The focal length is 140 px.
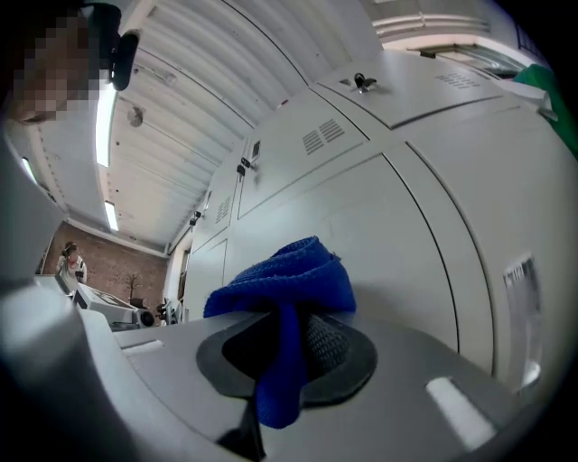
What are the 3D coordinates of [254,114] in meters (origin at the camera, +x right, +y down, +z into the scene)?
(-0.375, -1.261, 1.165)

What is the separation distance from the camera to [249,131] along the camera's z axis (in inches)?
52.35

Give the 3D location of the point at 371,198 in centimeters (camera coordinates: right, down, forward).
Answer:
(7.9, -3.2, 11.8)

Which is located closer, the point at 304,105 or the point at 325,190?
the point at 325,190

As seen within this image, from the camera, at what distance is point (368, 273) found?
101 millimetres

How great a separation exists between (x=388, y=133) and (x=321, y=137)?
107 mm

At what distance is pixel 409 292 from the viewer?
0.076 meters

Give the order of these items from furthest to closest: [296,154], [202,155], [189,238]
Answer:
[189,238] → [202,155] → [296,154]

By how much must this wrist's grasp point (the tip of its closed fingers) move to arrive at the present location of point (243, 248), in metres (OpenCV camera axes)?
(-0.070, -0.026, 0.115)

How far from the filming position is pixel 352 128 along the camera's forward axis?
0.525ft

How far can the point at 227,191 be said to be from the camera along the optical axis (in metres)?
0.376

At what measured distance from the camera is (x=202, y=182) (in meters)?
1.862

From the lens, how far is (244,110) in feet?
3.657

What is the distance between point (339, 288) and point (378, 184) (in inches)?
4.14

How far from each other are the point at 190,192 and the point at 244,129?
4.740 ft

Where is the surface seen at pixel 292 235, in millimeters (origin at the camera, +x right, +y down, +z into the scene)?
(3, 4, 165)

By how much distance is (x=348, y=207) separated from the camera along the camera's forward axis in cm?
13.1

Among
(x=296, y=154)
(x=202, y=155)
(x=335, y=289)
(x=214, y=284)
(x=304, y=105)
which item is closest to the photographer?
(x=335, y=289)

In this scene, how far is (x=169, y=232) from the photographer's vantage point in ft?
9.575

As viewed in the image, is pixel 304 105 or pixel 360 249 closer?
pixel 360 249

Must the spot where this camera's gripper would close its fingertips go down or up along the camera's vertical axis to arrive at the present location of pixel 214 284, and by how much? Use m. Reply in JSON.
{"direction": "down", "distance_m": 0.053}

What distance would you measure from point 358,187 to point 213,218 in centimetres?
38.4

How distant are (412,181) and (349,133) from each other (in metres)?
0.117

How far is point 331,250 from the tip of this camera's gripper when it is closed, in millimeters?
63

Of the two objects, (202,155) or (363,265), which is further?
(202,155)

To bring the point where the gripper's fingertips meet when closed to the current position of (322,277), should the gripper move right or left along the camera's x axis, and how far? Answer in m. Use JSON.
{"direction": "right", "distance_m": 0.030}

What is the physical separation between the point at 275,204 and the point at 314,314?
0.164m
